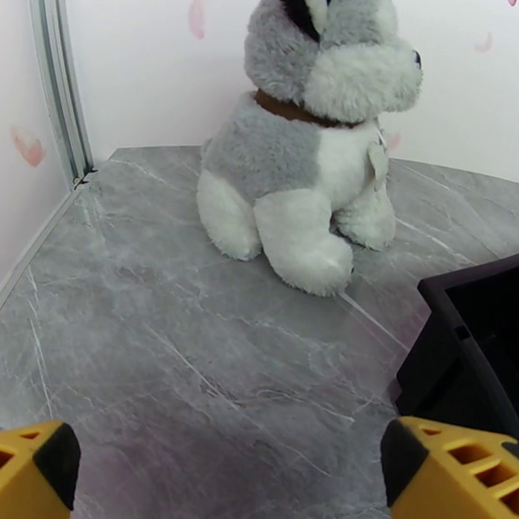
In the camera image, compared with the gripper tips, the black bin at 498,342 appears higher.
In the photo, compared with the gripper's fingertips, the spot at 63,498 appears lower.
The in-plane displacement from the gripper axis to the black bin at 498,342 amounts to 19.7 centimeters to the right and 5.8 centimeters down.
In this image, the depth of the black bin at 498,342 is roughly 20.2 centimeters.
